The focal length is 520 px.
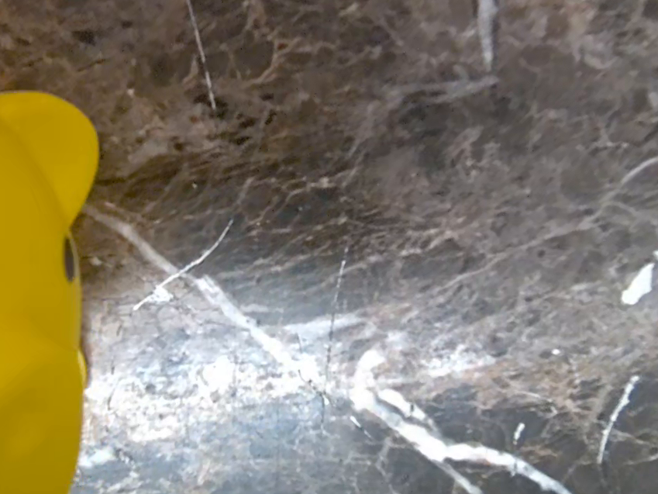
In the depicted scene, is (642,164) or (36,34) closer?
(36,34)

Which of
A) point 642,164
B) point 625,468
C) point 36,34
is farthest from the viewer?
point 625,468

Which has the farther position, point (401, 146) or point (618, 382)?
point (618, 382)

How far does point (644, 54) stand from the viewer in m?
0.129

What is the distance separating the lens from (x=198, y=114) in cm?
12.3

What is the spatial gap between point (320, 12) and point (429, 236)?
5.7 centimetres

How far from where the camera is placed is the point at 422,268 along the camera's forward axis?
0.139 metres

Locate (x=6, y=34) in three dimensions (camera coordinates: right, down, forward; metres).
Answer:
(-0.075, -0.046, 0.113)

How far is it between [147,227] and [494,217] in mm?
88

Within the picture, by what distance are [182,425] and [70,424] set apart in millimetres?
69

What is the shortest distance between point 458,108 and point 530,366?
0.069 metres

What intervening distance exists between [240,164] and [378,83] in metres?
0.037

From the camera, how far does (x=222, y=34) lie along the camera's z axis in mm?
118

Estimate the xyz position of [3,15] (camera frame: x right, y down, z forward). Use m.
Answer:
(-0.075, -0.049, 0.112)

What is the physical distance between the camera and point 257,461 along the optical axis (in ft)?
0.498

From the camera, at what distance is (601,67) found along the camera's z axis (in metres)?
0.129

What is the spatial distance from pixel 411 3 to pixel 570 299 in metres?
0.082

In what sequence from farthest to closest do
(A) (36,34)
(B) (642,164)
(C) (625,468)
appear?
(C) (625,468) → (B) (642,164) → (A) (36,34)

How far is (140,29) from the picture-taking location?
0.381ft

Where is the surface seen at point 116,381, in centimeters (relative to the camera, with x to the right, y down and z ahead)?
(-6.0, 3.5, 14.0)

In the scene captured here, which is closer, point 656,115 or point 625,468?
point 656,115

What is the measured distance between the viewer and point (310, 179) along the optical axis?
0.425 feet

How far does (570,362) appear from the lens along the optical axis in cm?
15.0
